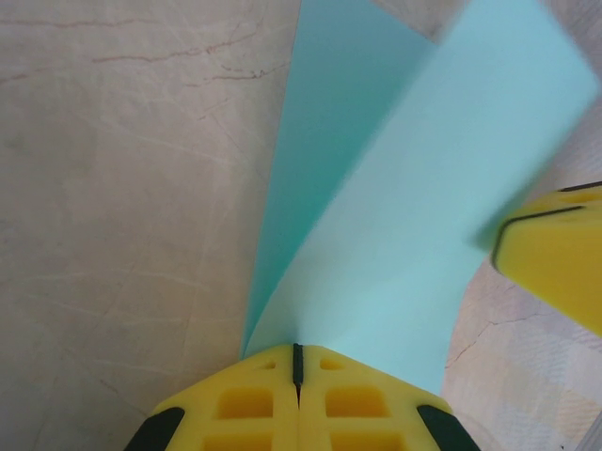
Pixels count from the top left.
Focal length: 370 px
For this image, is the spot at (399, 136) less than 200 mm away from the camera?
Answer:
yes
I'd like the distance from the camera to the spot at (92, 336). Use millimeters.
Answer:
about 64 mm
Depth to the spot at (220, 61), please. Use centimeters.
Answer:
about 6.6 cm
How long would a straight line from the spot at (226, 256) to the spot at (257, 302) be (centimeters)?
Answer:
about 1.4 cm
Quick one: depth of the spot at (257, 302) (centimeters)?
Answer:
about 8.4 cm
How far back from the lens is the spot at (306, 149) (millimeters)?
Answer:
about 82 mm
